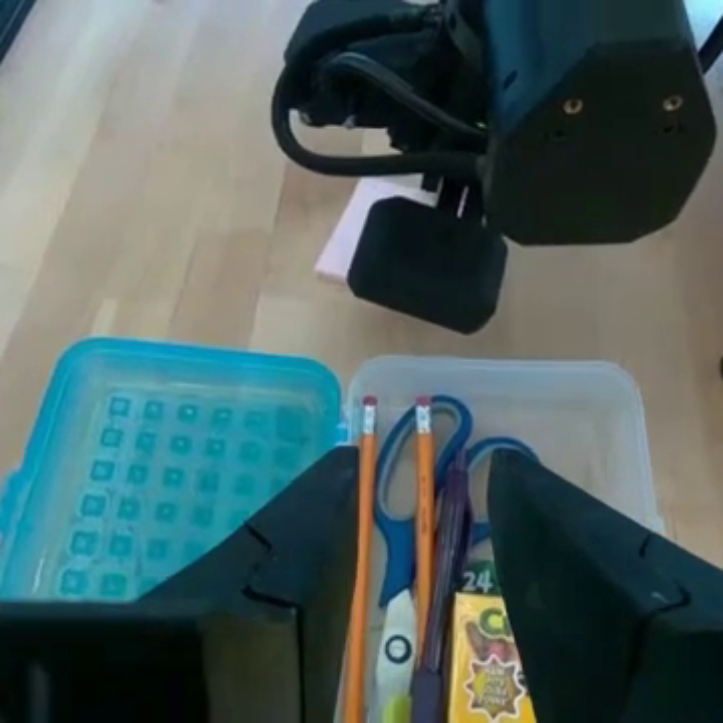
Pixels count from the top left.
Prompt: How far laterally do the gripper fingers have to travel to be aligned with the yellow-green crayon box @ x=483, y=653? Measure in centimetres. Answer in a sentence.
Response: For the fingers to line up with the yellow-green crayon box @ x=483, y=653, the hand should shift 3.3 centimeters to the right.

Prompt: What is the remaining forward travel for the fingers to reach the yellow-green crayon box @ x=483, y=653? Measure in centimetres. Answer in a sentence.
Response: The approach depth from the fingertips to the yellow-green crayon box @ x=483, y=653 is about 9.7 centimeters.

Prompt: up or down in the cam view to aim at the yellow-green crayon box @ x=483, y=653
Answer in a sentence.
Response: As shown by the wrist cam, the gripper reaches the yellow-green crayon box @ x=483, y=653 in aim by moving down.

